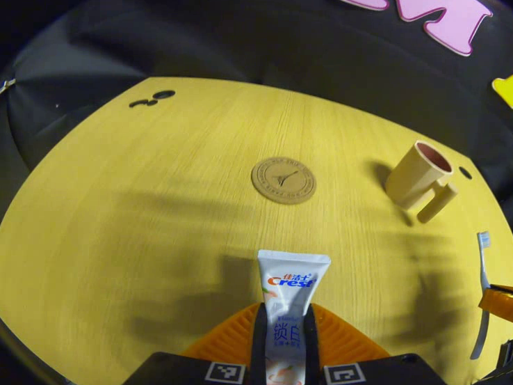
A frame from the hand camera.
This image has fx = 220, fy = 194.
Question: Does this frame include the white toothpaste tube?
Answer: yes

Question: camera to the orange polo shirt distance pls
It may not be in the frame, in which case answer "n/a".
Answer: n/a

Question: Where in the image can you see the round brown coaster? It may not be in the frame, in which case answer "n/a".
Answer: (283,179)

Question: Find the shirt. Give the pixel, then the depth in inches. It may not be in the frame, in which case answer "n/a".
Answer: n/a

Question: Locate the cup and estimate the distance from the camera (inches). It may not be in the frame, in which case answer "n/a".
Answer: (421,177), 10.9 inches

